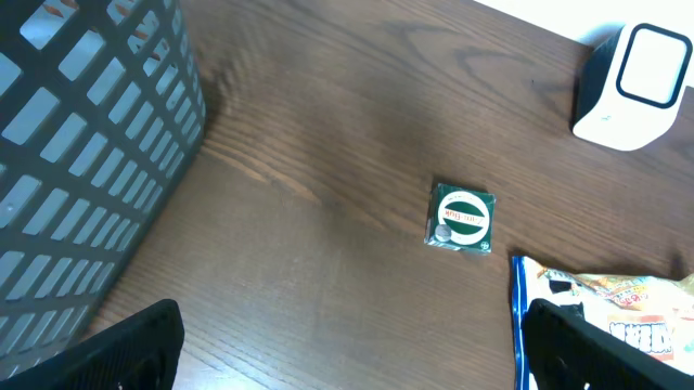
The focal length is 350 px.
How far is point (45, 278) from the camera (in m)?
0.207
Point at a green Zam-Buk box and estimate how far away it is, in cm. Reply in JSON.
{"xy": [461, 207], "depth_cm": 36.6}
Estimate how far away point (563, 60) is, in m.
0.472
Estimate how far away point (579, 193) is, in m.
0.417
